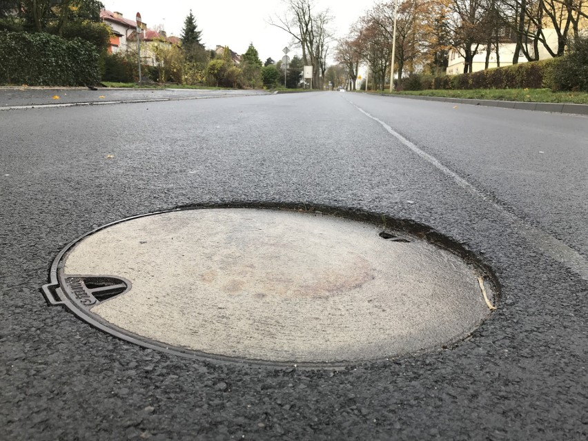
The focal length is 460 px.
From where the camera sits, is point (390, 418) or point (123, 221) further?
point (123, 221)

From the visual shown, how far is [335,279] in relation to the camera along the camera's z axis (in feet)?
5.42

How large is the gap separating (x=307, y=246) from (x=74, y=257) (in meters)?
0.94

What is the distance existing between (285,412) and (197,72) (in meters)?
35.5

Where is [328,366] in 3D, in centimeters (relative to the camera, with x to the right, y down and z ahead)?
(9, 38, 117)

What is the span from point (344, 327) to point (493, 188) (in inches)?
91.2

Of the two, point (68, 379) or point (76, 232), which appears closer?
point (68, 379)

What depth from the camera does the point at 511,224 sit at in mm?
2387

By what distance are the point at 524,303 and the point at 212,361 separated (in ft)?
3.42

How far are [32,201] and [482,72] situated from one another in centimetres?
2689

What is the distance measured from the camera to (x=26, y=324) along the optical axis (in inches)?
51.5

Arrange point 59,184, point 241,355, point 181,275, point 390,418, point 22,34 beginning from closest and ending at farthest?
point 390,418 < point 241,355 < point 181,275 < point 59,184 < point 22,34

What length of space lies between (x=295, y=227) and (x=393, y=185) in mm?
1225

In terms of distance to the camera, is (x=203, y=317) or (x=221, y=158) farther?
(x=221, y=158)

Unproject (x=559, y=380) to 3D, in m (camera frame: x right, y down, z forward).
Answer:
(0.65, 0.39, 1.12)

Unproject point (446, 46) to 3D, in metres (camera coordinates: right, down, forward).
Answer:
(12.65, -14.39, 37.78)

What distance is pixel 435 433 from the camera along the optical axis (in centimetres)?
96

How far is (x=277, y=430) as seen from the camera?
960 mm

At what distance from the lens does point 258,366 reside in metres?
1.16

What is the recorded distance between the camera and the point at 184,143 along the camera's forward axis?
4977 millimetres

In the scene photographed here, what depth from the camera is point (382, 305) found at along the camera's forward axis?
148 centimetres

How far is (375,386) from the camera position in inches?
43.1

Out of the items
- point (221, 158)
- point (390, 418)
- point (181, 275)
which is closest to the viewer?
point (390, 418)
